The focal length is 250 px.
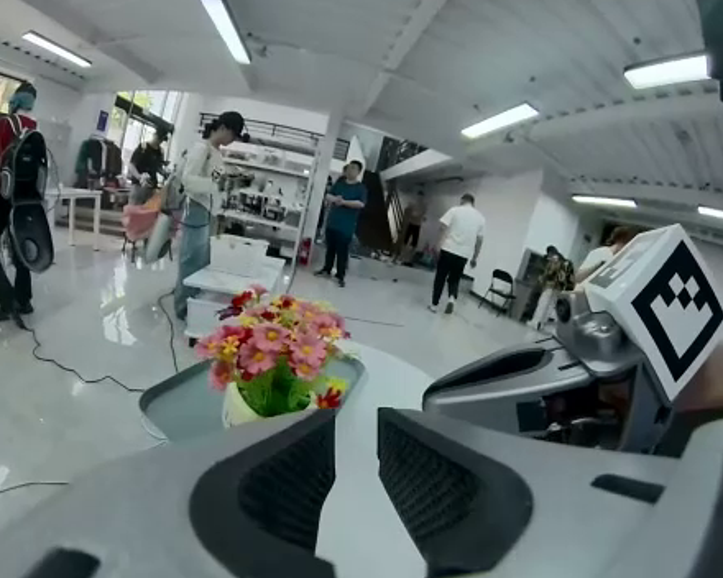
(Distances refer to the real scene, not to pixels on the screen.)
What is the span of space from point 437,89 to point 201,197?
3128 millimetres

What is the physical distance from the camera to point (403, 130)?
3.98m

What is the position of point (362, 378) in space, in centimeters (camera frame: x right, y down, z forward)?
(0.2, 18.0, 48.1)

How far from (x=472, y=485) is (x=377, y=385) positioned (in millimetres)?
435

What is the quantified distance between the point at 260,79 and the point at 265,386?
4.62 metres

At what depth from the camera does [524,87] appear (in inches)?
79.49

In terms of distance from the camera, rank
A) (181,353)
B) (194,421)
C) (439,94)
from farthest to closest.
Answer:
(439,94) → (181,353) → (194,421)

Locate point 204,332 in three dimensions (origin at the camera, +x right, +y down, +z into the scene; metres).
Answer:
(-0.946, 0.264, 1.341)

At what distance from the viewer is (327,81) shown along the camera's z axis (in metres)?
2.95

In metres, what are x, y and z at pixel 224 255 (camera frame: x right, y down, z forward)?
(-0.879, -0.217, 1.464)

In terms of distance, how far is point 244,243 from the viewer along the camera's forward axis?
58.58 inches

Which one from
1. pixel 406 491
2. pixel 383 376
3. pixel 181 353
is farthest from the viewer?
pixel 181 353

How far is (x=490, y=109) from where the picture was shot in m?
2.72

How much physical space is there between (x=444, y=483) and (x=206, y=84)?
524.5cm

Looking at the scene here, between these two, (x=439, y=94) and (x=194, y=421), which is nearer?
(x=194, y=421)

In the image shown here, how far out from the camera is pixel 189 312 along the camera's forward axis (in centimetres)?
129.2

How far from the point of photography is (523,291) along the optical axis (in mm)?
4110

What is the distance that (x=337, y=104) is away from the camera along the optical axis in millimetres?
3619

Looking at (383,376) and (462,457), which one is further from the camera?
(383,376)

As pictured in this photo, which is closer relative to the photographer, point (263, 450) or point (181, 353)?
point (263, 450)

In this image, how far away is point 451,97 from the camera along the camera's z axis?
2.73 m

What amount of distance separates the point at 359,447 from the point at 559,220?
5739 millimetres

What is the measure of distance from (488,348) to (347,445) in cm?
283.6
